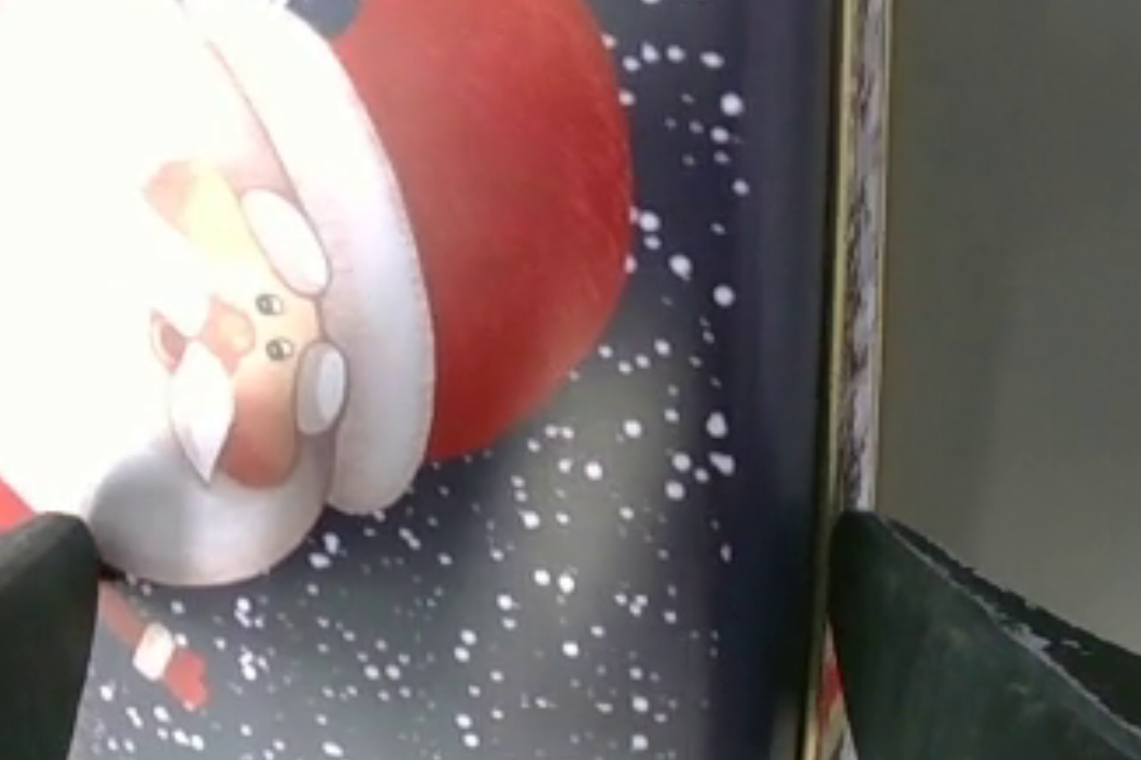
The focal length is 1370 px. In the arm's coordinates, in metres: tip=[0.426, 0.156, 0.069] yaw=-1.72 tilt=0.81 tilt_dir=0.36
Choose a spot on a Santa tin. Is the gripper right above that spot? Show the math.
Santa tin: pixel (194, 36)
Where the gripper would land: (486, 529)
Error right in the image ~ -0.019 m
Error up in the image ~ 0.052 m
Image right, in the arm's axes = (cos(yaw), sin(yaw)) = (cos(-1.72), sin(-1.72)) = (-0.149, -0.989)
Image up, in the arm's axes = (-sin(yaw), cos(yaw)) = (0.989, -0.149)
Move = error right * image right + error up * image up = -0.019 * (-0.149, -0.989) + 0.052 * (0.989, -0.149) = (0.054, 0.011) m
Goal = tip + move = (0.426, 0.156) + (0.054, 0.011) = (0.480, 0.167) m
Length of the move = sqrt(0.054**2 + 0.011**2) = 0.055 m
Lined up (within 0.02 m)? 0.055 >= 0.02, so no
